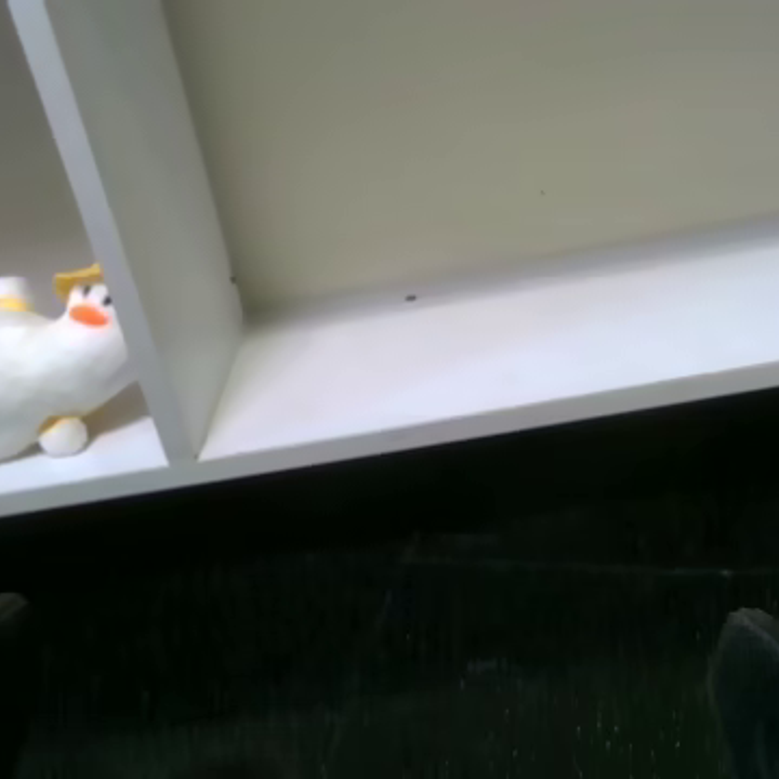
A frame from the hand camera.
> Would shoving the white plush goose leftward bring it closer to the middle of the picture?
no
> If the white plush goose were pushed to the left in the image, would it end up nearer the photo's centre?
no
